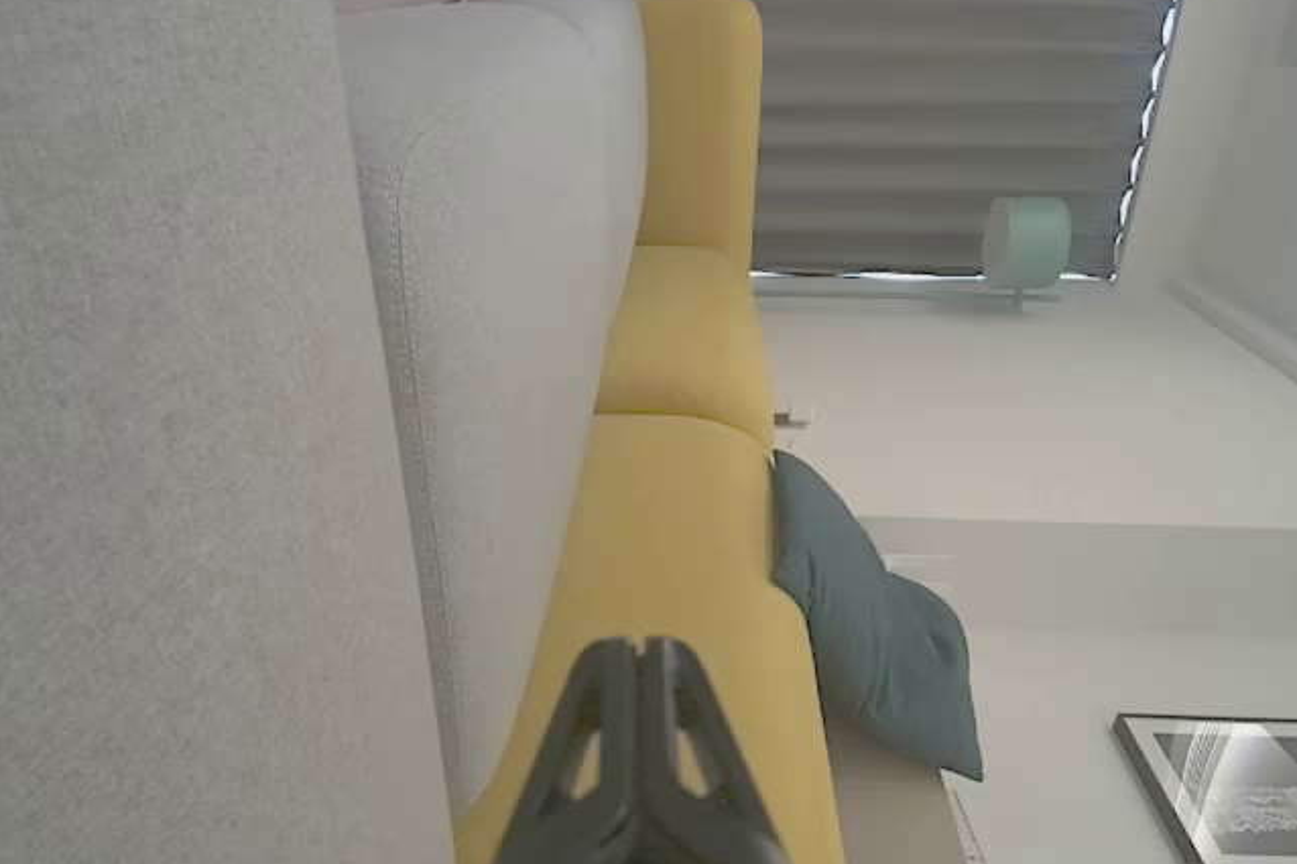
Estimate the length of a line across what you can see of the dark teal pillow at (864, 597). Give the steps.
Actual size: about 48.1 cm
Edges: (814, 471), (931, 763)
Size in pixels = sqrt((931 - 814)^2 + (763 - 471)^2) = 315 px
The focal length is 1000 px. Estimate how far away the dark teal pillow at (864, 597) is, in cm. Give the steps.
Distance = focal length * actual size / size in pixels = 1000 * 48.1 / 315 = 152.7 cm
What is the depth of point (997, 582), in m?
2.17
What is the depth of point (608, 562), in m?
1.31
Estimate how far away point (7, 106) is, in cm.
17.5
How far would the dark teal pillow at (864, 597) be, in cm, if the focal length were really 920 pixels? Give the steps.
Distance = focal length * actual size / size in pixels = 920 * 48.1 / 315 = 140.5 cm
